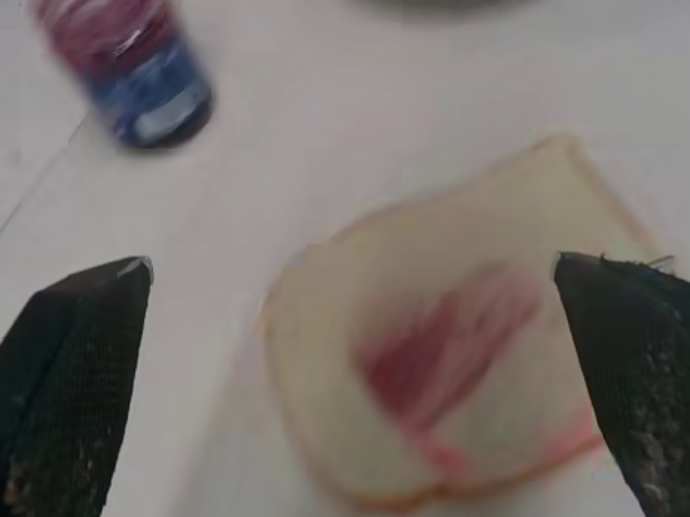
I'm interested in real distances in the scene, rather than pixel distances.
How far off is point <97, 389> from point <567, 305>? Answer: 7.5 centimeters
How far off is point <463, 440> from point <384, 152>? Answer: 12.7 centimeters
How far off is point <216, 369> from point <373, 447>? Answer: 6.6 centimeters
Say which is more distant from the camera: point <55, 510> or point <373, 447>. Answer: Point <373, 447>
Relative to the camera, is point <567, 305> farther off than point <216, 369>? Answer yes or no. Answer: No
What's the camera depth reading for point <384, 152>? Answer: 25.6 centimeters
how far away is point <463, 440> from the camera in this shot Answer: 18.0 centimeters
